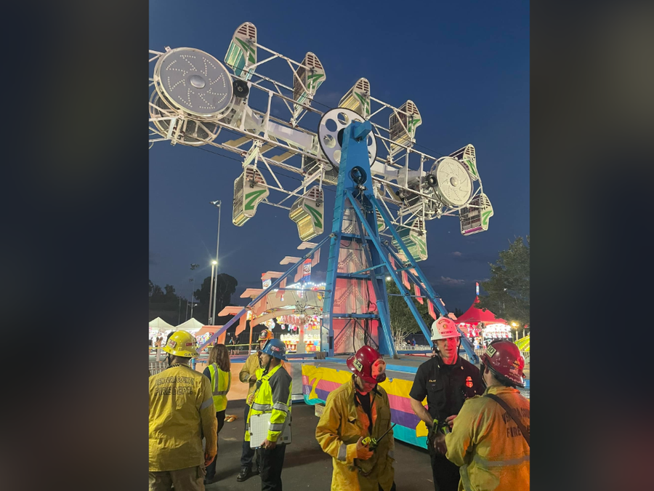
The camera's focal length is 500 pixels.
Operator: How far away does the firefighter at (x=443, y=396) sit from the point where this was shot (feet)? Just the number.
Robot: 14.6
